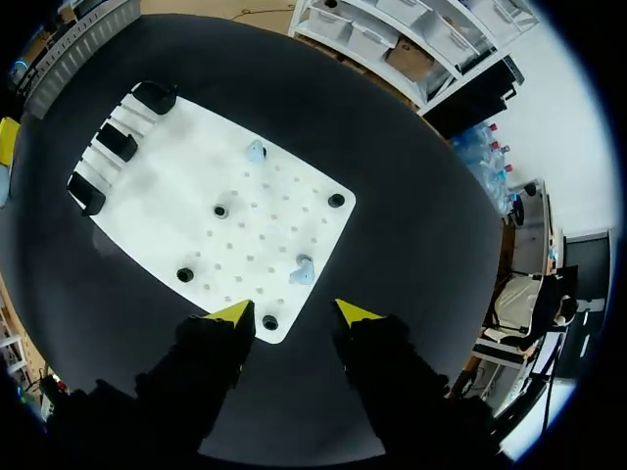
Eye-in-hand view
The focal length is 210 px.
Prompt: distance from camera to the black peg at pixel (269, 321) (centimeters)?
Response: About 15.5 cm.

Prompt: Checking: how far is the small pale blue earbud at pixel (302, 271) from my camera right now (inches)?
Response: Somewhere near 5.6 in.

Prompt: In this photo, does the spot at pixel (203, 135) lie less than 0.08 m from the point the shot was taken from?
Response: no

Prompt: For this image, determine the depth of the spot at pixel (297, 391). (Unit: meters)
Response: Estimated at 0.166 m.

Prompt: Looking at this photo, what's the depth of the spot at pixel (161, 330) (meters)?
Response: Around 0.143 m.

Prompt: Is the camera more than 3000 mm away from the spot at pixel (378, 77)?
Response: no

